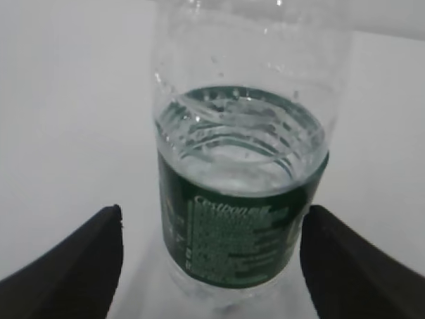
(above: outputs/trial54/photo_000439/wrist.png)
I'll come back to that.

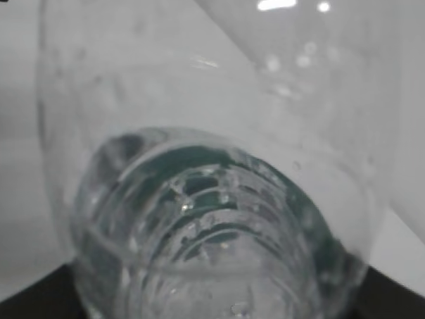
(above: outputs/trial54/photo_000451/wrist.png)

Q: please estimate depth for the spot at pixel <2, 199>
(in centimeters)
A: about 18.5 centimeters
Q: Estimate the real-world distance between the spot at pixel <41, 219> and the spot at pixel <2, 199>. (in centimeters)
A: about 2.2 centimeters
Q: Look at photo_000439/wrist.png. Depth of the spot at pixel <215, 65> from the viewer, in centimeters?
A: about 31.2 centimeters
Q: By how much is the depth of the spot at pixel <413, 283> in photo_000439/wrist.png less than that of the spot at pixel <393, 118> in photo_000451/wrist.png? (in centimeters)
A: 31.2 centimeters
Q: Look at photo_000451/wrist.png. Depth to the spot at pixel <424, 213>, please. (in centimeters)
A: about 39.6 centimeters
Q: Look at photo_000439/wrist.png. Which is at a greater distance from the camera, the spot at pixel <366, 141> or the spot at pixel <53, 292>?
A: the spot at pixel <366, 141>
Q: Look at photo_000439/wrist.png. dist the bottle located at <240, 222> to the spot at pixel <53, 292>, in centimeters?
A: about 5.6 centimeters
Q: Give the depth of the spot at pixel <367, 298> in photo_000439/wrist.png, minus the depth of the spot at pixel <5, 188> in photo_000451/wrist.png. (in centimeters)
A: -11.3 centimeters
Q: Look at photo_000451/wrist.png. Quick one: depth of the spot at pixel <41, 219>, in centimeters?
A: about 18.9 centimeters
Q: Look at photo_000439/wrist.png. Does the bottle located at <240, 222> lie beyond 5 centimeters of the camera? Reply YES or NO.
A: YES
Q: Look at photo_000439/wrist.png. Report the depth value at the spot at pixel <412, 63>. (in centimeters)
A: about 33.0 centimeters
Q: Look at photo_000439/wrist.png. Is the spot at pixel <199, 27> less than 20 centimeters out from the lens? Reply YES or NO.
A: NO
